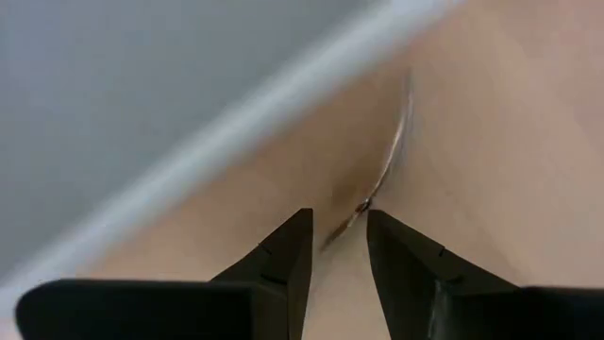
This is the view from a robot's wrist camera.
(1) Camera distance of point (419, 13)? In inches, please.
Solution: 4.0 inches.
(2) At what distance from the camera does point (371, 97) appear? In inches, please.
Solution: 4.3 inches.
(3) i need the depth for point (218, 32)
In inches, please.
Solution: 4.3 inches.
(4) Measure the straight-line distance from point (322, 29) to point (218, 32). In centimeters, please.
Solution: 3.7 centimeters.
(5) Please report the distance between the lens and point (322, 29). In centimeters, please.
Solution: 10.6 centimeters.
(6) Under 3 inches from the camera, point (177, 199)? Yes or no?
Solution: No.
